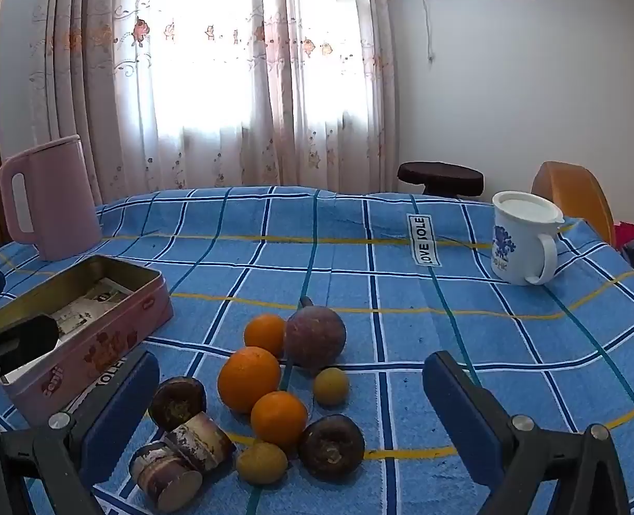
**From this vantage point, how far off is point column 80, row 372? In cm, please. Format: JSON**
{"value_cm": 19.9}

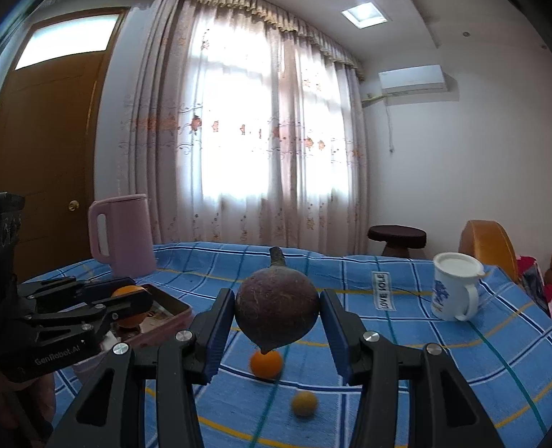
**From this vantage point, how far off is point column 422, row 256? In cm, please. Format: JSON**
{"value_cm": 203.3}

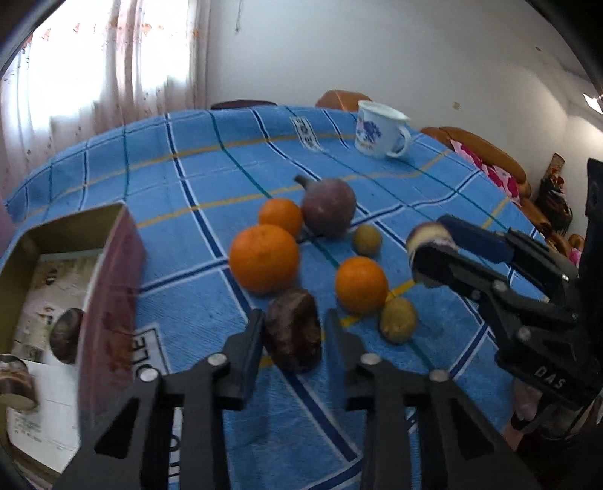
**From this vantage point, how far off is point column 179, row 98? In cm, please. Format: JSON**
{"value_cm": 143.3}

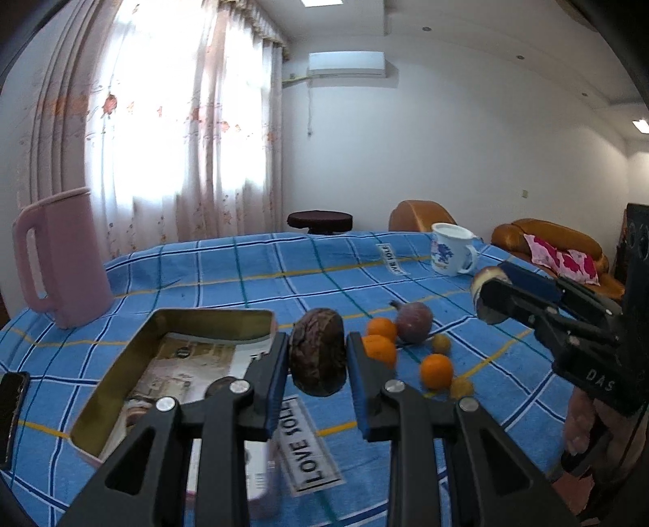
**From this vantage point, how far off is point column 482, row 127? In cm, please. Format: JSON**
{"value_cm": 188.7}

